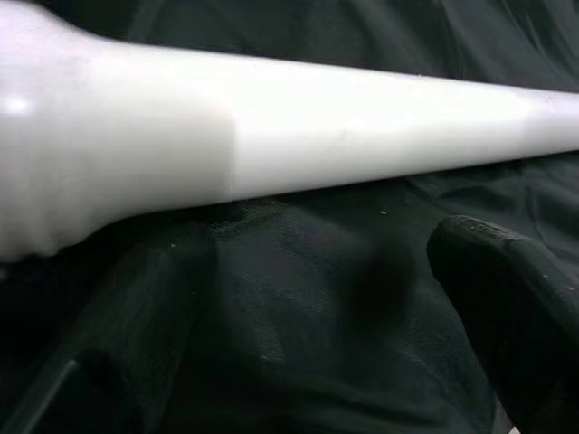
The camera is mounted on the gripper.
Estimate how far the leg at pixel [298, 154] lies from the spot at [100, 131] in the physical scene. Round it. 0.04m
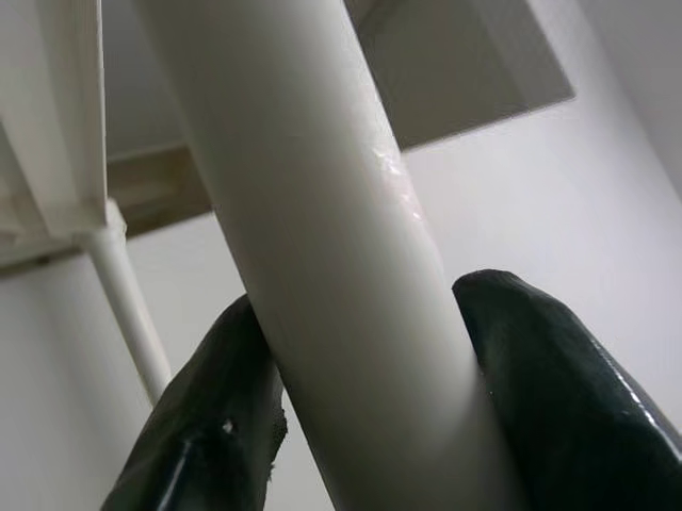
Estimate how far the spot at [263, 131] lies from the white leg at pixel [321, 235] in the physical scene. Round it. 0.02m
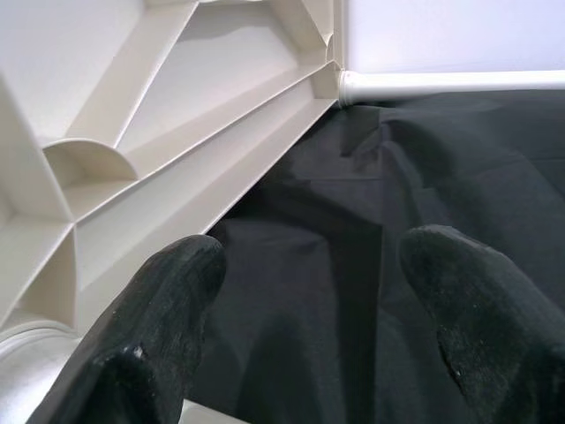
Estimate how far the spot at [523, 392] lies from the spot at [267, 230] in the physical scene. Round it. 0.17m
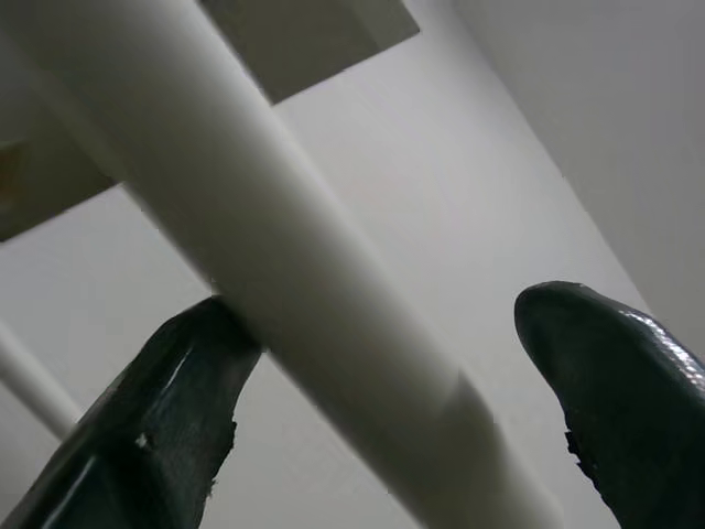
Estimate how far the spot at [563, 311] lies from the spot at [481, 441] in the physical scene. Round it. 0.03m
